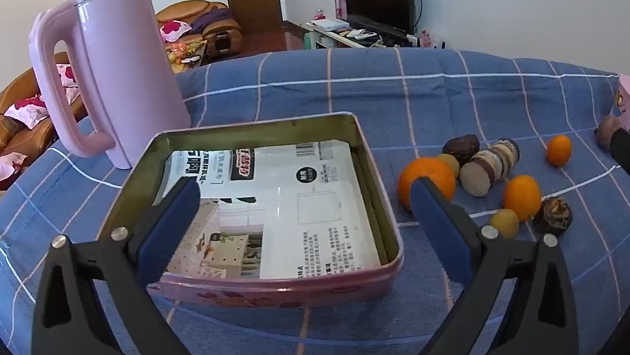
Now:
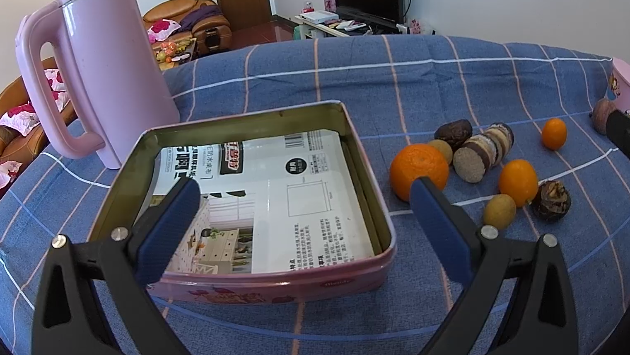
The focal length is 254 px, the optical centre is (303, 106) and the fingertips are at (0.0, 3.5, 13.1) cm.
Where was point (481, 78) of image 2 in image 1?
[490, 93]
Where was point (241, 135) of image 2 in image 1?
[253, 142]
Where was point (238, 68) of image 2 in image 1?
[251, 75]
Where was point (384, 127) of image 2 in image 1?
[394, 139]
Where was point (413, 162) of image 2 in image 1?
[421, 174]
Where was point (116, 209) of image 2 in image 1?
[125, 209]
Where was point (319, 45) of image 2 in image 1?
[333, 56]
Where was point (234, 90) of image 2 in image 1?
[246, 97]
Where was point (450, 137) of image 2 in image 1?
[458, 151]
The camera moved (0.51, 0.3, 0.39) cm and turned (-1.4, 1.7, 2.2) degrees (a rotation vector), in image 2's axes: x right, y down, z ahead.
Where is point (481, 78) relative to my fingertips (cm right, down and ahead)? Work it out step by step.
Match in image 1: (490, 93)
Lens distortion: too large to triangulate
Depth ≈ 25.7 cm
Right of the camera ≈ 22.0 cm
Down from the camera ≈ -3.5 cm
From the fingertips = (right, down, depth) − fingertips = (22.0, -3.5, 25.7) − (0.0, 3.5, 13.1) = (22.0, -7.0, 12.6) cm
Would closing now pinch that exact spot? no
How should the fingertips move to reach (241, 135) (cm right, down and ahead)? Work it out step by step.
Match in image 1: (253, 142)
Lens distortion: small
With the camera's turn undone = (253, 142) rotated by (1.4, -1.7, -2.2) degrees = (247, 138)
Disparity in x = 247 − 241 = 6 px, too small to triangulate
Depth ≈ 23.9 cm
Right of the camera ≈ -6.0 cm
Down from the camera ≈ 2.8 cm
From the fingertips = (right, down, depth) − fingertips = (-6.0, 2.8, 23.9) − (0.0, 3.5, 13.1) = (-6.0, -0.7, 10.8) cm
Would closing now pinch that exact spot? no
